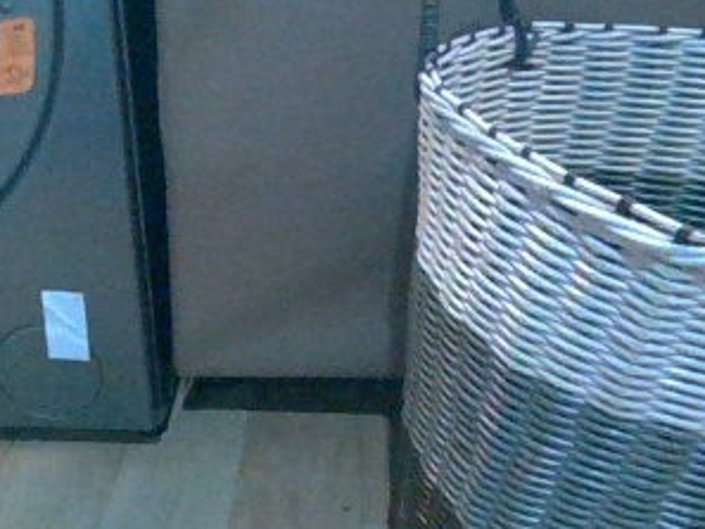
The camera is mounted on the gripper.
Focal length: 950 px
[request] Verify: the whole woven basket at x=689, y=371 has smaller depth from the camera than pixel x=136, y=404. Reply YES or NO.
[reply] YES
[request] How far into the scene is pixel x=696, y=164, counting from the camera? A rough figure will do.
[reply] 84 centimeters.
[request] what's the real distance pixel x=696, y=164 to the whole woven basket at x=689, y=371
A rough figure will do.
[reply] I get 34 centimeters.
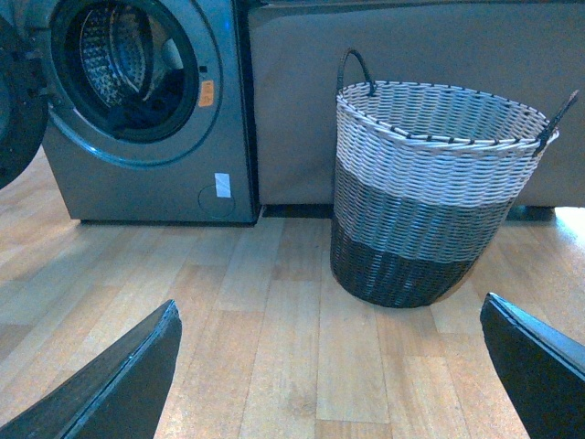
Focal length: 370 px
[request] Verify: the basket at x=424, y=197 has smaller depth from the camera than pixel x=115, y=372. Reply YES or NO.
[reply] NO
[request] How far into the scene is pixel x=334, y=353, counting from the camera? A rough figure will do.
[reply] 74 centimeters.
[request] what's the real distance the basket at x=424, y=197 to pixel x=484, y=203
A rough figure will do.
[reply] I get 11 centimeters.
